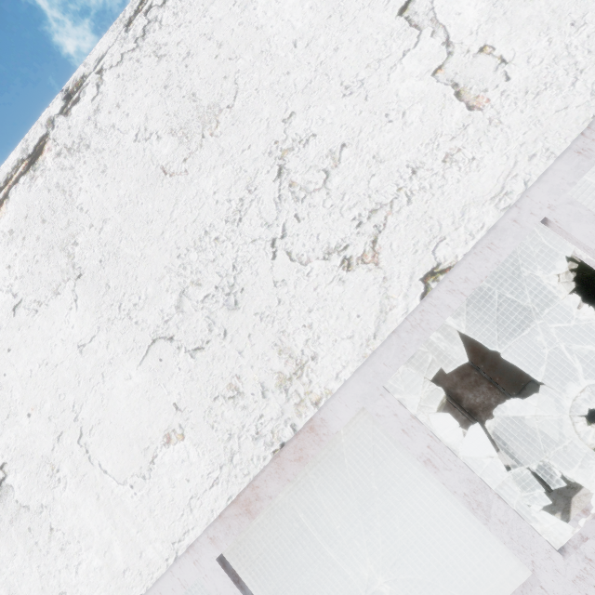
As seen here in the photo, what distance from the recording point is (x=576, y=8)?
1487mm

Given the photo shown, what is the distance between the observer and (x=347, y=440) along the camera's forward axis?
15258 mm

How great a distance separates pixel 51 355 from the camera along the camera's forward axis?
76.2 inches

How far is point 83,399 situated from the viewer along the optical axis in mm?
1854

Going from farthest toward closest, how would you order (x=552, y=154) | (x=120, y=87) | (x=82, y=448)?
(x=120, y=87)
(x=82, y=448)
(x=552, y=154)

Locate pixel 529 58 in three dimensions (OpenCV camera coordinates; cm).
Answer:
(118, -122, 151)

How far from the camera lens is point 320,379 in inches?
61.8

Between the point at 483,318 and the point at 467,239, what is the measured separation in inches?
276

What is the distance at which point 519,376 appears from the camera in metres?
7.05

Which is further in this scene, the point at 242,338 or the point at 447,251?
the point at 242,338

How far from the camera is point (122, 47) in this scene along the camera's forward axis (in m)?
2.06

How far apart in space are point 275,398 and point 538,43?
7.47 feet

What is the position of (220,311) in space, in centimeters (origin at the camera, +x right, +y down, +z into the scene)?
(-44, 8, 172)

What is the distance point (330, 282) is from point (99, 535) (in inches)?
78.7

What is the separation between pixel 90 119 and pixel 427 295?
248 centimetres

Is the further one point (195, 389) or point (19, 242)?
point (19, 242)

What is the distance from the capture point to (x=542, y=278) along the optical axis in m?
11.0

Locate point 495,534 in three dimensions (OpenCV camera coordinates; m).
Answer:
(0.92, 1.09, 1.38)

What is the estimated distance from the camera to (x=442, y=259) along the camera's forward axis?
4.93 feet

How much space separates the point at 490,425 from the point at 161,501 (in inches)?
308

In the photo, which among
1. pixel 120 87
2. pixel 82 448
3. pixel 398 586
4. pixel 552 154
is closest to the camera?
pixel 552 154

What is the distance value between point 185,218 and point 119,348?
0.90 meters

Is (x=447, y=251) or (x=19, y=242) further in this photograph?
(x=19, y=242)
